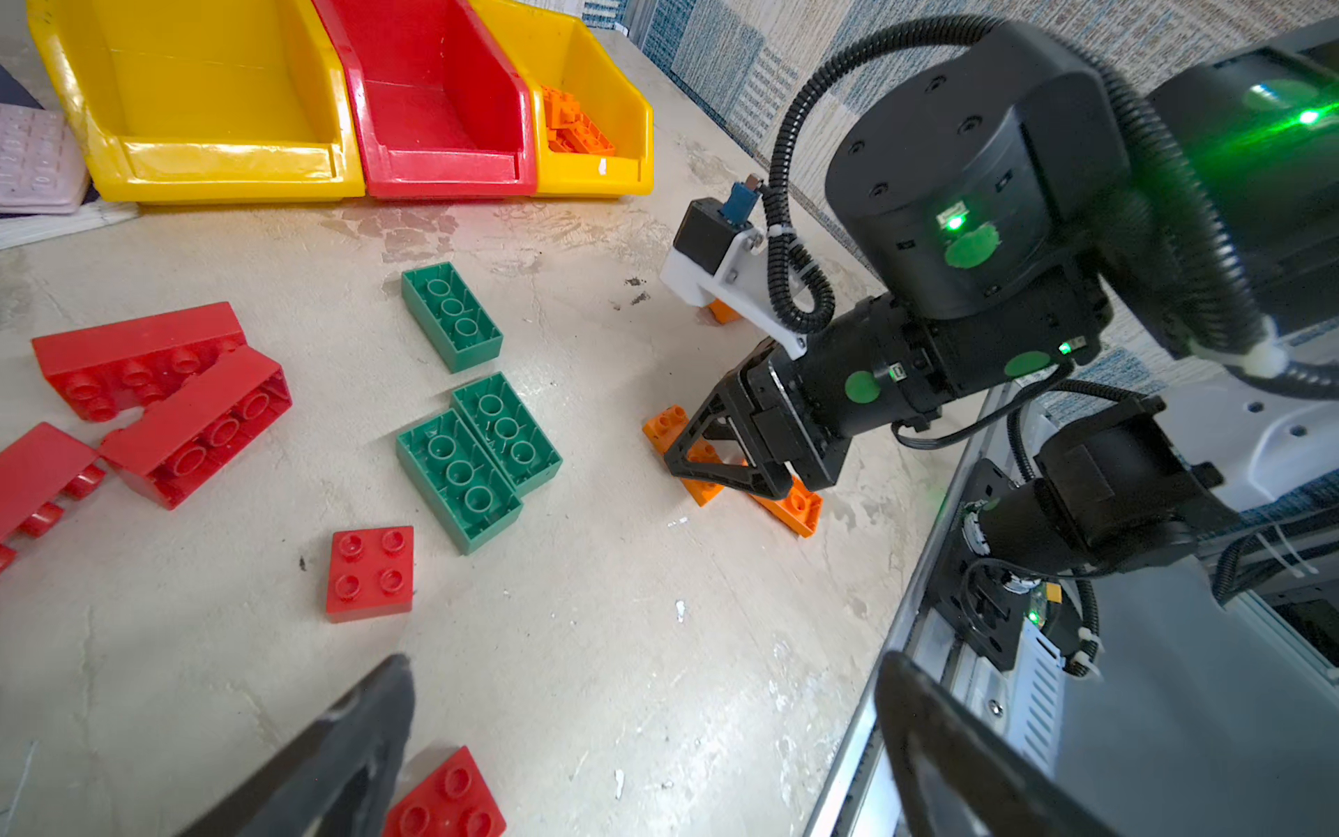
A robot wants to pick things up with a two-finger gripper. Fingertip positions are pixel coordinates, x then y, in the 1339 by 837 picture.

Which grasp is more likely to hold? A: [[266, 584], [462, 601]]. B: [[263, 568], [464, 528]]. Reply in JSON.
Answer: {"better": "A", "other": "blocked"}

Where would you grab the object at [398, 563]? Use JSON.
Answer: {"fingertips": [[301, 585], [439, 570]]}

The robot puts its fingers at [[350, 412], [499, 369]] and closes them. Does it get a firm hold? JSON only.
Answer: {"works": false, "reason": "misses"}

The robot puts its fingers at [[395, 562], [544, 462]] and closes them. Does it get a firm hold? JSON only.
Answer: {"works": false, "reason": "blocked"}

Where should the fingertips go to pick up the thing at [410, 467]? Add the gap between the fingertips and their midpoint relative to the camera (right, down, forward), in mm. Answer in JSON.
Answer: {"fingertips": [[381, 435], [522, 386]], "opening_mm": 83, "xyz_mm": [-107, 2, 271]}

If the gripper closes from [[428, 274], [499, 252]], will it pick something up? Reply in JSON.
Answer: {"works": false, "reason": "slips"}

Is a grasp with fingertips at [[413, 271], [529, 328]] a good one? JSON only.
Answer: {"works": false, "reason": "slips"}

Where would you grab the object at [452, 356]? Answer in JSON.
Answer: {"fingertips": [[372, 333], [517, 324]]}

